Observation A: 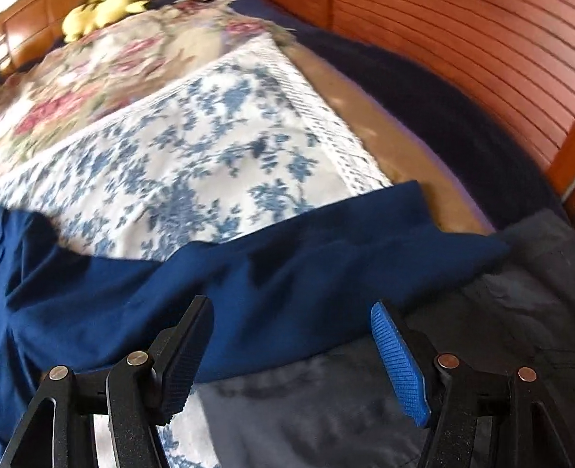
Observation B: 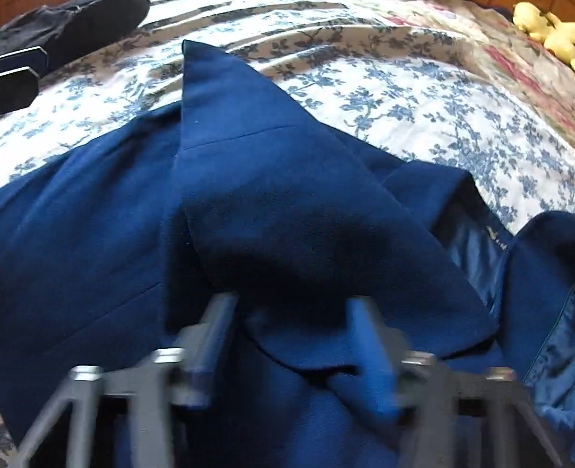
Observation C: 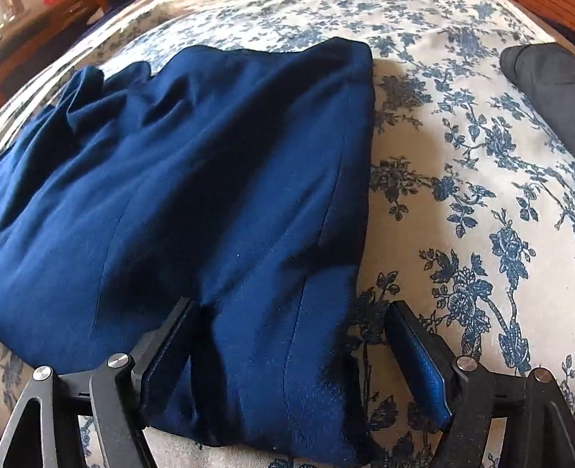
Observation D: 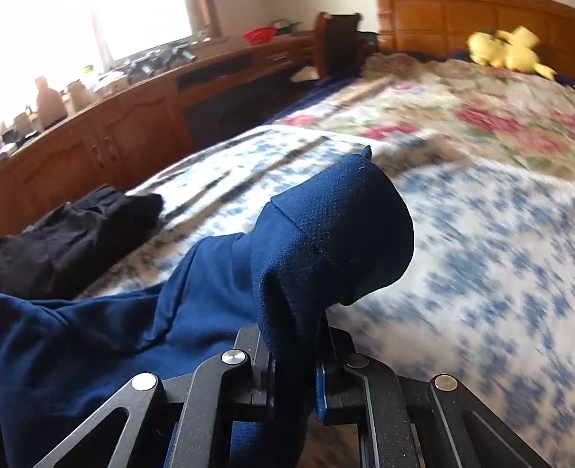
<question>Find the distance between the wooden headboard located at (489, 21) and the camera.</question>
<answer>95.6 centimetres</answer>
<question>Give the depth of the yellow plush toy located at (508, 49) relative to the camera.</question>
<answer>89.4 centimetres</answer>
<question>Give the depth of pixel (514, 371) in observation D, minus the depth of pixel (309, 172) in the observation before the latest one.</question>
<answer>4.3 centimetres</answer>
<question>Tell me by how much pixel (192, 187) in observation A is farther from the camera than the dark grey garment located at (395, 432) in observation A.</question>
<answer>19.8 centimetres</answer>
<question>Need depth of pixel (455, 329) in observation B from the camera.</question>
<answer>11.8 centimetres</answer>
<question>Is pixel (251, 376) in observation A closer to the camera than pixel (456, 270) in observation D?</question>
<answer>Yep</answer>
